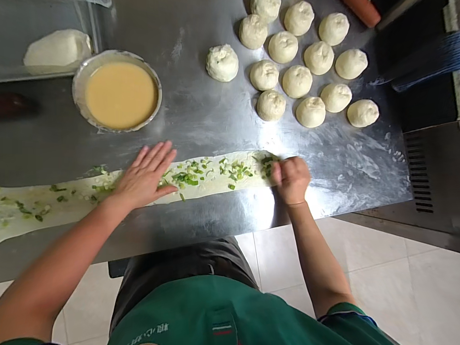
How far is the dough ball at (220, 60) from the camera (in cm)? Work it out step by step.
Edge pixels: (224, 44), (224, 82)
Actual span ≈ 9.5 cm
Span in the image = 82 - 44 = 38 px
Focal length ≈ 200 px
Depth = focal length * actual span / span in the image = 200 * 9.5 / 38 = 50.0 cm
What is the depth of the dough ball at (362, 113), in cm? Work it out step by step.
Edge pixels: (346, 113), (379, 113)
Actual span ≈ 9.2 cm
Span in the image = 379 - 346 = 33 px
Depth = focal length * actual span / span in the image = 200 * 9.2 / 33 = 55.8 cm
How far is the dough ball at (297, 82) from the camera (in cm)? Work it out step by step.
Edge pixels: (297, 65), (297, 98)
Actual span ≈ 8.8 cm
Span in the image = 98 - 65 = 33 px
Depth = focal length * actual span / span in the image = 200 * 8.8 / 33 = 53.3 cm
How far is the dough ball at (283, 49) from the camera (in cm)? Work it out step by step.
Edge pixels: (283, 31), (283, 64)
Actual span ≈ 8.6 cm
Span in the image = 64 - 31 = 33 px
Depth = focal length * actual span / span in the image = 200 * 8.6 / 33 = 52.1 cm
